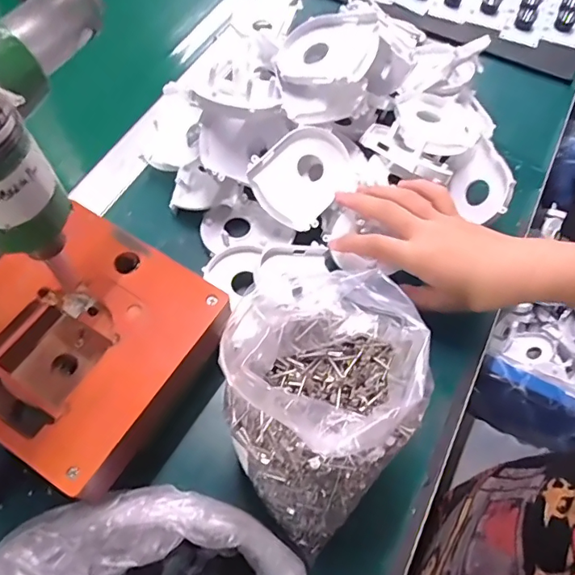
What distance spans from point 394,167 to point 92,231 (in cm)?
25.3

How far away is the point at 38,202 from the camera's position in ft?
0.686

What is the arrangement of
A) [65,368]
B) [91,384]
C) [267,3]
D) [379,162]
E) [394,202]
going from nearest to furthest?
[91,384] → [65,368] → [394,202] → [379,162] → [267,3]

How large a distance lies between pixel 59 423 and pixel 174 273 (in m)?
0.117

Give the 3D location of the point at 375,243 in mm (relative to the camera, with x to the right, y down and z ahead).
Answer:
(68, -34, 367)

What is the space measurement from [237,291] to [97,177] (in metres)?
0.208

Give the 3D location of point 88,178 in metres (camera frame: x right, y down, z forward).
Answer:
(-0.201, -0.109, 0.484)

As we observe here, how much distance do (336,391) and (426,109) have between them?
0.990 ft

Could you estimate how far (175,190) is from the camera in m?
0.430

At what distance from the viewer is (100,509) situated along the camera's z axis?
293 mm

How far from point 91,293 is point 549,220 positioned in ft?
2.328

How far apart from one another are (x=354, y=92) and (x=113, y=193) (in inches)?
9.48

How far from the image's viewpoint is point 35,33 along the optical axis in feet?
0.684

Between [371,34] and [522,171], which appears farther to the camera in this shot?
[522,171]

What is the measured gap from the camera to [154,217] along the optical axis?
0.435m

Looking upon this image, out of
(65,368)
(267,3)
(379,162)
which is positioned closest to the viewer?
(65,368)

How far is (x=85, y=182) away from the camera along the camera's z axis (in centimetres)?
48.3

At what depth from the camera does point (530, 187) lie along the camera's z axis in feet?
1.512

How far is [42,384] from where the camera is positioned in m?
0.327

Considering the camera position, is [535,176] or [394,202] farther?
[535,176]

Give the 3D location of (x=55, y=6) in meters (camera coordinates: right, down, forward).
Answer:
(-0.103, -0.125, 0.214)

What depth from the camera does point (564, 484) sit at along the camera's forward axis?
250 mm

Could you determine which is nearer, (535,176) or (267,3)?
(535,176)
